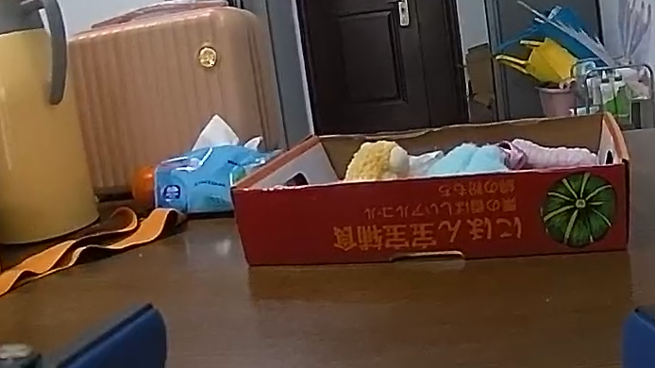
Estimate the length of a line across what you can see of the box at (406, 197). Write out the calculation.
Actual size ~ 31.9 cm
Edge pixels: (234, 211), (627, 180)
Apparent size = sqrt((627 - 234)**2 + (211 - 180)**2) = 394 px
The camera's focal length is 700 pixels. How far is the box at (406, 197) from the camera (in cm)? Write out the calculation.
Depth = focal length * actual size / apparent size = 700 * 31.9 / 394 = 56.7 cm
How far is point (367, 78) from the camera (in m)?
5.21
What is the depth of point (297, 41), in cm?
511.7
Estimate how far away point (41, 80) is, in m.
0.73
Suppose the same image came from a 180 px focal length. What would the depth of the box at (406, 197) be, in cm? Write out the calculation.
Depth = focal length * actual size / apparent size = 180 * 31.9 / 394 = 14.6 cm
